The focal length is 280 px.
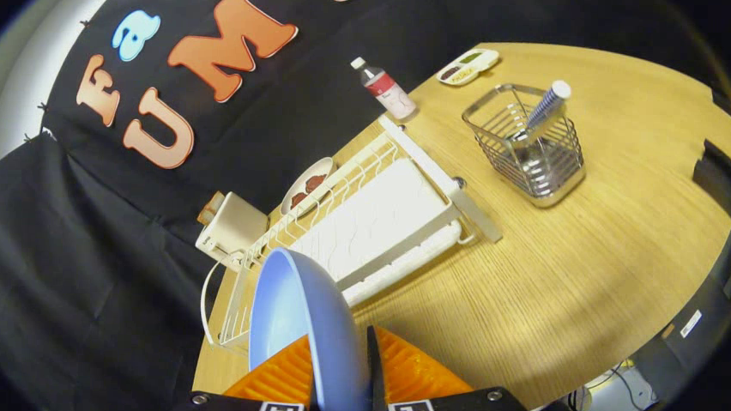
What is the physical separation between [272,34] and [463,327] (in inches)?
33.76

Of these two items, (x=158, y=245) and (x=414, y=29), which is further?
(x=158, y=245)

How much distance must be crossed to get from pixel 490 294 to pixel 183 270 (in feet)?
3.400

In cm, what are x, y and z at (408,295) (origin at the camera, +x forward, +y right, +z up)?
(30.9, 5.2, -11.9)

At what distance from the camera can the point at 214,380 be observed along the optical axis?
0.436 metres

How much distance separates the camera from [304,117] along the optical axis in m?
0.787

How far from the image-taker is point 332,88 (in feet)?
2.427

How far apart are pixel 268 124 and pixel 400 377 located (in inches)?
33.21

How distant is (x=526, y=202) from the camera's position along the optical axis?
0.934 feet

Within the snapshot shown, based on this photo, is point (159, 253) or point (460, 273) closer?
point (460, 273)

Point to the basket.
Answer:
(529, 145)

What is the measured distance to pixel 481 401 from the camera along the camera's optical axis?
61 mm

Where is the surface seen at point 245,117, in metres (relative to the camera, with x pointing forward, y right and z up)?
(0.764, -0.359, 0.311)

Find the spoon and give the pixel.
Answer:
(548, 105)

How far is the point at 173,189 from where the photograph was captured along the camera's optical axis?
2.883ft

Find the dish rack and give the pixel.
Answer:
[379,220]

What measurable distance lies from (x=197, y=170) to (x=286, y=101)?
42.2 centimetres

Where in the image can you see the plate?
[304, 317]

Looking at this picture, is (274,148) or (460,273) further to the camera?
(274,148)

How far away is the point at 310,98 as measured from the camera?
0.752 metres

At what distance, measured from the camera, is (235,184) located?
90.2 cm
